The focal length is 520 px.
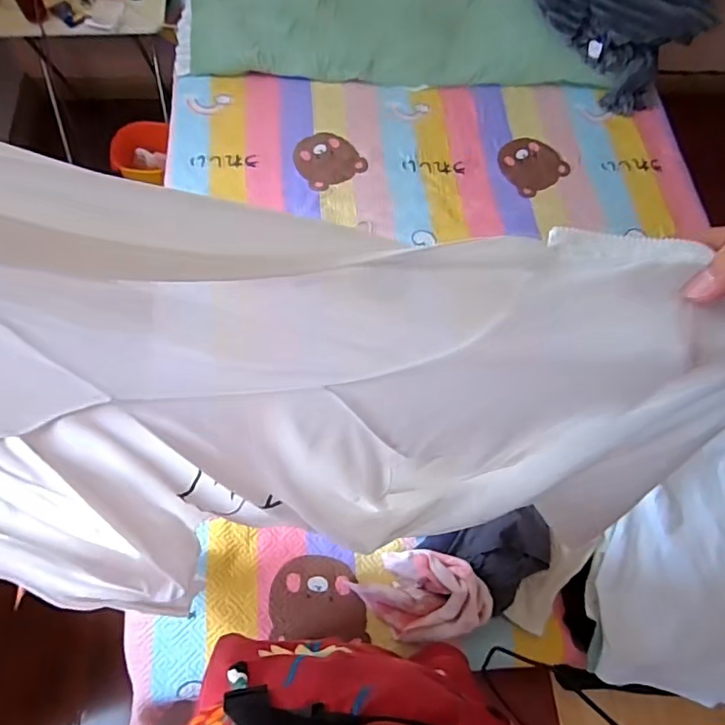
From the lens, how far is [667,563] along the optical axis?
3.023 ft

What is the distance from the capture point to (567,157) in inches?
60.57

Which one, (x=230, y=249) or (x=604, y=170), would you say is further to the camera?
(x=604, y=170)

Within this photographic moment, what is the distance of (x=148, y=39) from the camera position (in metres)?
1.732

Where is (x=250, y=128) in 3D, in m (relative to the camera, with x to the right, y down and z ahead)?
(-0.307, -0.638, 1.495)

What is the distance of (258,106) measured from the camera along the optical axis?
152.2 centimetres

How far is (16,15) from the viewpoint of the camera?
5.315 ft

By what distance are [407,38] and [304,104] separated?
350 millimetres

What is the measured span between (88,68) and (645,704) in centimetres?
258.0

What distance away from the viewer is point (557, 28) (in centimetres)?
150.2

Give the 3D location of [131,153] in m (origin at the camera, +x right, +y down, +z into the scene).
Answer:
(-0.736, -0.657, 1.722)

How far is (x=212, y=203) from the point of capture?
0.740 feet

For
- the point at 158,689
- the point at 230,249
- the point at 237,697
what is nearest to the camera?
the point at 230,249

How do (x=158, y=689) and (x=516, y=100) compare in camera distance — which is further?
(x=516, y=100)

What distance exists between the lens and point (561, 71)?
5.100ft

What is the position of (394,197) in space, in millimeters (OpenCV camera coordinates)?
(84, -421, 1396)

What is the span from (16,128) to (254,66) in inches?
44.87

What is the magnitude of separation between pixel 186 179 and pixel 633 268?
1.323 metres

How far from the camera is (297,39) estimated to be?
1.544m

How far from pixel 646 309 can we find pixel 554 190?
1262 mm

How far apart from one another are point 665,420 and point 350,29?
1.554m

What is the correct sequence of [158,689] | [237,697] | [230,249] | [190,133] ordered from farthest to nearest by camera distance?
1. [190,133]
2. [158,689]
3. [237,697]
4. [230,249]
